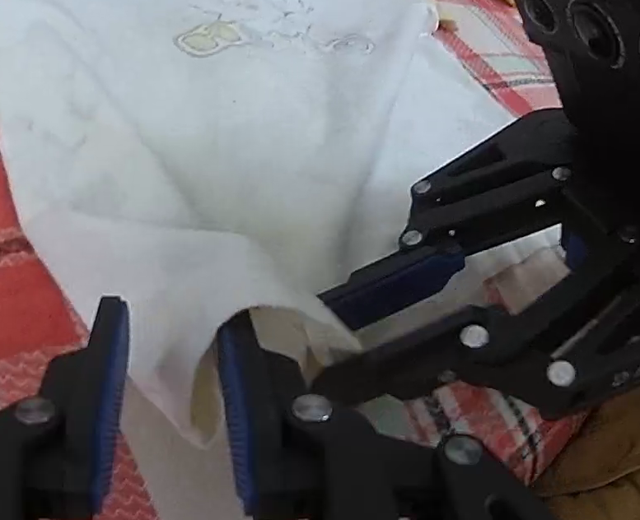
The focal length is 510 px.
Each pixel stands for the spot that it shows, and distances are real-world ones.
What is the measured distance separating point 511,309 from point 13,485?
23.8 cm

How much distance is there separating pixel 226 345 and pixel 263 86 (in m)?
0.18

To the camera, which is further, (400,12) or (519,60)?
(519,60)

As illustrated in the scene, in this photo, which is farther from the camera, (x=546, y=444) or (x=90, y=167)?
(x=546, y=444)

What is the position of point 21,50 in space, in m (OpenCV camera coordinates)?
(-0.135, -0.097, 0.191)

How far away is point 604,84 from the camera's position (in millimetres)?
114

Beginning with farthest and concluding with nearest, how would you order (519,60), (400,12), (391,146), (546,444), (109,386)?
(519,60) → (400,12) → (391,146) → (546,444) → (109,386)

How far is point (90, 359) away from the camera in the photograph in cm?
8.9

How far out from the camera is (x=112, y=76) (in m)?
0.21

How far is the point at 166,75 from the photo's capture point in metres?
0.23

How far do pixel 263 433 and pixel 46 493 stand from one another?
0.04 meters

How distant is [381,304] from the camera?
0.16 meters

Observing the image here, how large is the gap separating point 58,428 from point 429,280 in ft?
0.38

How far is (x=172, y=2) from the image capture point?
0.854 ft

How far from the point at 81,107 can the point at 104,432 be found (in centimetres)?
16.1

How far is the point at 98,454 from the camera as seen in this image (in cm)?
7.1

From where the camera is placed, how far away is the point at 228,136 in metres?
0.22

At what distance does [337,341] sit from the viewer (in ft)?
0.47

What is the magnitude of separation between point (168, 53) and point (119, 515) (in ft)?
0.71

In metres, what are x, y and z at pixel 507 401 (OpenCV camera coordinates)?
(0.090, 0.066, 0.219)

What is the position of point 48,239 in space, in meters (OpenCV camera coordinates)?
(-0.093, -0.005, 0.157)

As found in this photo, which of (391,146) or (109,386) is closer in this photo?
(109,386)

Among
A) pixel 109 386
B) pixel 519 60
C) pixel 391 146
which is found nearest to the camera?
pixel 109 386
